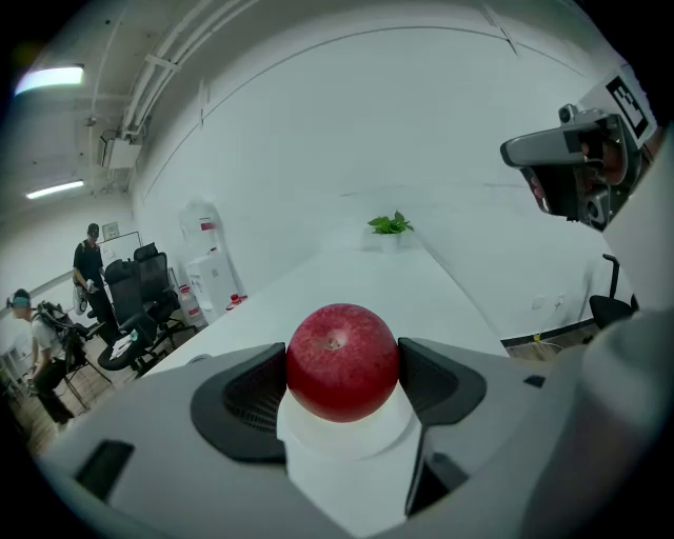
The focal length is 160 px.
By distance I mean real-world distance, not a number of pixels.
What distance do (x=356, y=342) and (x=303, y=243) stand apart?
94.7 cm

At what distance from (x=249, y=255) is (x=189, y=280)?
681mm

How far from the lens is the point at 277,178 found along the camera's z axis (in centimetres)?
88.1

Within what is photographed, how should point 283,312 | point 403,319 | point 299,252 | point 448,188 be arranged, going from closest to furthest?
point 403,319
point 283,312
point 448,188
point 299,252

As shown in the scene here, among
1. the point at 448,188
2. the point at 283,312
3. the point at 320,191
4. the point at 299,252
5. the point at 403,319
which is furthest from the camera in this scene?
the point at 299,252

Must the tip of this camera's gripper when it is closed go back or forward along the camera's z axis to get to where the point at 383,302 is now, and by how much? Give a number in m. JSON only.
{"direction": "forward", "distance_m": 0.254}

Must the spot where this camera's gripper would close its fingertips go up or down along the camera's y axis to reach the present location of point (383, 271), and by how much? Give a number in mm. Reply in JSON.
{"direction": "up", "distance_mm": 41}

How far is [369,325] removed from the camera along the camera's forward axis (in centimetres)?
7.8

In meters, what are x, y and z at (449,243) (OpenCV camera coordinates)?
(0.573, -0.123, 0.718)

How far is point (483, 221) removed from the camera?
0.63 m

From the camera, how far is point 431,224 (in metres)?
0.72

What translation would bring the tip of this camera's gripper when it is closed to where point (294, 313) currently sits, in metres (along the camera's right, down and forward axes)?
(-0.114, 0.059, 0.265)

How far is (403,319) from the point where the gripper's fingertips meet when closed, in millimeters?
228

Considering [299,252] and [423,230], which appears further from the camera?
[299,252]

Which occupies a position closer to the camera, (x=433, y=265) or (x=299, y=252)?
(x=433, y=265)

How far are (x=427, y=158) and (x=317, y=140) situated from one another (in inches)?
23.02

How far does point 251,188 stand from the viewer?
959 millimetres

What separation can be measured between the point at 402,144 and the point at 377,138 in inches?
5.12

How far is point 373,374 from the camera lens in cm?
6.4

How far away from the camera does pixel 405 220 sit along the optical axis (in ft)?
2.47

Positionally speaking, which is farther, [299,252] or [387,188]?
[299,252]

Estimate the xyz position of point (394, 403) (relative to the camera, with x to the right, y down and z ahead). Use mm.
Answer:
(73, 175, 161)

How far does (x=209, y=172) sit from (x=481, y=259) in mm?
2058

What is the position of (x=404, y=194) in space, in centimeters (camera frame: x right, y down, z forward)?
(33.3, -36.5, 71.5)

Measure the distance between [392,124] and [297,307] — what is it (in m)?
0.93

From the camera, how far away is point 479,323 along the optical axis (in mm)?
230

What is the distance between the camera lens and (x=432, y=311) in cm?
29.9
